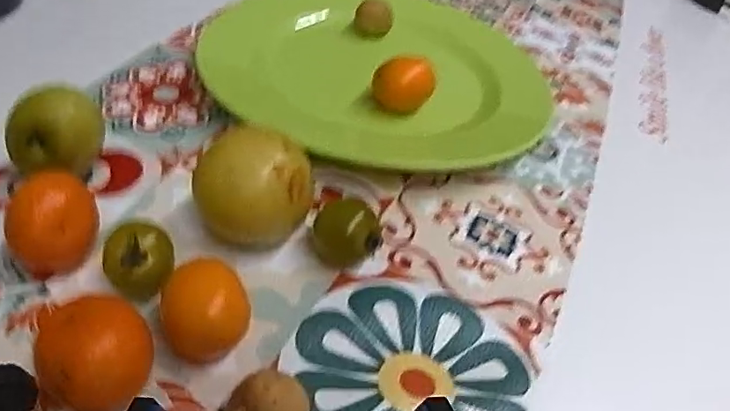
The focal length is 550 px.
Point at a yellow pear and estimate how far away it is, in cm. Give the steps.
Position in the image: (251, 185)
Edges: (195, 165), (308, 213)
Size in pixels = sqrt((308 - 195)^2 + (213 - 165)^2) = 123 px
Actual size ≈ 4.8 cm
Distance = focal length * actual size / size in pixels = 550 * 4.8 / 123 = 21.5 cm
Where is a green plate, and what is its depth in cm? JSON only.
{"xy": [282, 79], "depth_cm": 30.7}
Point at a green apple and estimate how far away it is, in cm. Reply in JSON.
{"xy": [55, 130], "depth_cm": 22.1}
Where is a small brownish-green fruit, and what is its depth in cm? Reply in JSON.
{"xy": [372, 15], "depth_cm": 33.7}
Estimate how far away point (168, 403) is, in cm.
18.4
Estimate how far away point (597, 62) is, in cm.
38.2
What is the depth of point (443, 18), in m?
0.36
